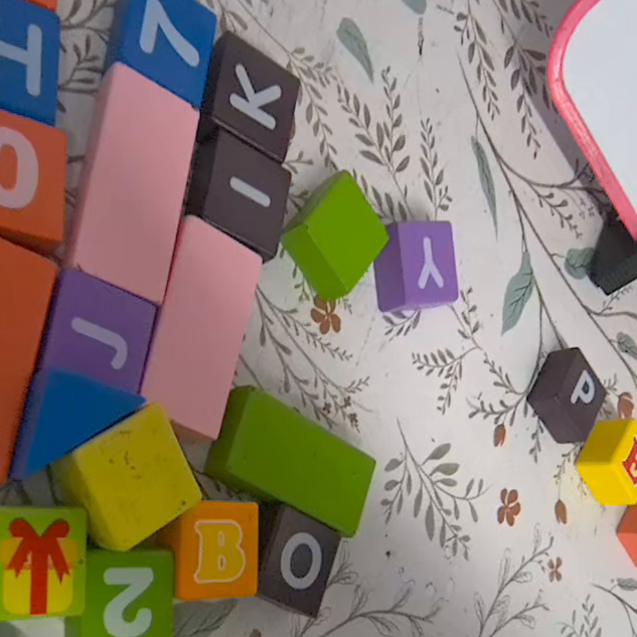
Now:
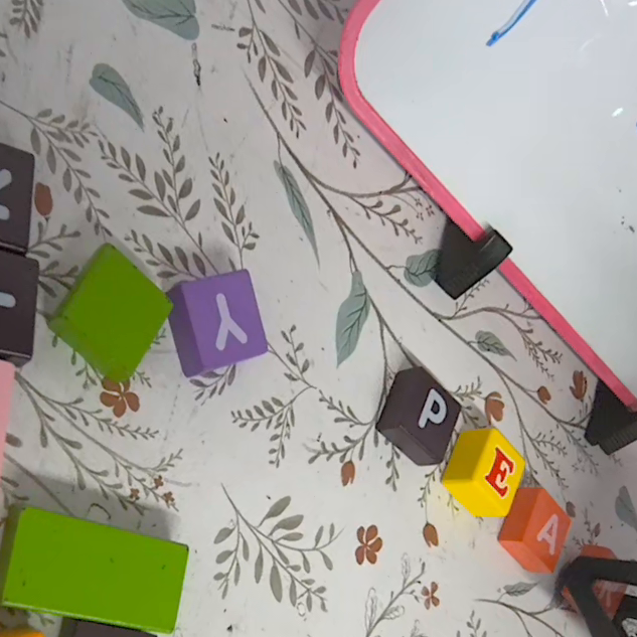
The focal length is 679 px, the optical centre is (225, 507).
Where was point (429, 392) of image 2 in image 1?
[581, 373]
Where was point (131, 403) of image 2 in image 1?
[334, 324]
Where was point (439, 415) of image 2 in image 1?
[588, 395]
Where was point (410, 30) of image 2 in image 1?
[620, 31]
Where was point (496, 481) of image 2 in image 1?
[631, 468]
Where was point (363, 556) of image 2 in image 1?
[503, 517]
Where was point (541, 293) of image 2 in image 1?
out of view
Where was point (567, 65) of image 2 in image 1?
out of view
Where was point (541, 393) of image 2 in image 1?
out of view
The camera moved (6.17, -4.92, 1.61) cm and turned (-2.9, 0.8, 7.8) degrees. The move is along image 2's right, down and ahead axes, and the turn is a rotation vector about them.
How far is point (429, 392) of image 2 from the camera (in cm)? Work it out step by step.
In image 1: (581, 373)
Lens distortion: small, but non-square pixels can throw off triangulation
Depth ≈ 29.7 cm
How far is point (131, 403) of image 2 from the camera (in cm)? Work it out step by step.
In image 1: (334, 324)
Lens distortion: small, but non-square pixels can throw off triangulation
Depth ≈ 24.2 cm
